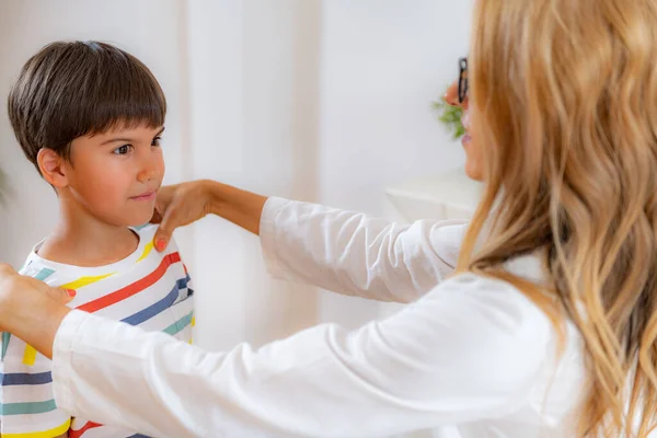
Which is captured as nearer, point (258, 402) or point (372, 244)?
point (258, 402)

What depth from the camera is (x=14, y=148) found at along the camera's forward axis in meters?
1.48

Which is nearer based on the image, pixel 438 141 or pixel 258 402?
pixel 258 402

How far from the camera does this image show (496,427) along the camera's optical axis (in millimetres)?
758

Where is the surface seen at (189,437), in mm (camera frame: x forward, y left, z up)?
(740, 140, -220)

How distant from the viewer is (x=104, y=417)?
0.75 metres

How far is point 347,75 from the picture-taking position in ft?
5.47

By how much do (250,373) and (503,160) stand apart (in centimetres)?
33

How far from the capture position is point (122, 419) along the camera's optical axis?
2.47 ft

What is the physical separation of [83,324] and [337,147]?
3.39ft

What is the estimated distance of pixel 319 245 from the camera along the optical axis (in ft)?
3.80

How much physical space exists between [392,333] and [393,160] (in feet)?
3.53

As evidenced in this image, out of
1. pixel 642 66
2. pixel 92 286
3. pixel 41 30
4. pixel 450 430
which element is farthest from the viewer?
pixel 41 30

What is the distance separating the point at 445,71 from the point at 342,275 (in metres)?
0.73

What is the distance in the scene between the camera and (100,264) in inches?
39.4

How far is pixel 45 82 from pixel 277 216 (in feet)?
1.35

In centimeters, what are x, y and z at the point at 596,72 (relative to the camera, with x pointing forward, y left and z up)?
(66, -24, 13)

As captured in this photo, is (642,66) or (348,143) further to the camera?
(348,143)

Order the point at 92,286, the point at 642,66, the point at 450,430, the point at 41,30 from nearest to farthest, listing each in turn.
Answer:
the point at 642,66 < the point at 450,430 < the point at 92,286 < the point at 41,30

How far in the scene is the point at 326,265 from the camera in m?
1.15

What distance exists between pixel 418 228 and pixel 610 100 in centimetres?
44

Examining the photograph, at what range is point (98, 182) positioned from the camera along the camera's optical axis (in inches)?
37.6

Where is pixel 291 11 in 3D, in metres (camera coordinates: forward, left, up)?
(1.56, 0.08, 0.44)
